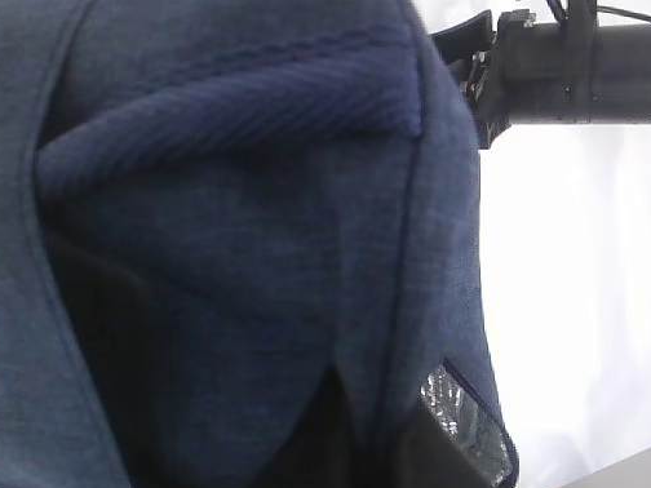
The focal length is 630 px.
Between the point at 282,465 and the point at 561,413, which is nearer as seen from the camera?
the point at 282,465

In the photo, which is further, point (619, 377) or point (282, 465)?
point (619, 377)

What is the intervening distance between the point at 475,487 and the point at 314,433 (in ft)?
0.078

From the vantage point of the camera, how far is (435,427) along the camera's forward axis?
92mm

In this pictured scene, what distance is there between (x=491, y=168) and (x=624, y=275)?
0.220 metres

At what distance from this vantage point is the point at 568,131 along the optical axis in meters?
0.592

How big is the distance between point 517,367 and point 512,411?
0.038 meters

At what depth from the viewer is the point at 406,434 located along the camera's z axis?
90 mm

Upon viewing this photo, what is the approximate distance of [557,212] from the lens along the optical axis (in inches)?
22.97

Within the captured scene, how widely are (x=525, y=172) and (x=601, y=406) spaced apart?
0.252 meters

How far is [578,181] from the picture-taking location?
600mm

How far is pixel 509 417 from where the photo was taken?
1.797 feet

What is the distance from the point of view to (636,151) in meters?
0.654

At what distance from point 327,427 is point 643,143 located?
0.675 metres

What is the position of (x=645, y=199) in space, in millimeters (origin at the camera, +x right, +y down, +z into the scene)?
(339, -47, 664)

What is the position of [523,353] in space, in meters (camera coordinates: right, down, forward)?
(0.176, 0.097, 0.558)

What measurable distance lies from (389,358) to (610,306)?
23.90 inches

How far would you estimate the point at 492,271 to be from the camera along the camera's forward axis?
53.6 cm

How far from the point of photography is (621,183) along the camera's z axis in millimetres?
639

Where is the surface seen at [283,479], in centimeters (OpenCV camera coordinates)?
(-0.5, 2.9, 7.9)

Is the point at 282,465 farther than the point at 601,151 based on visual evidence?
No
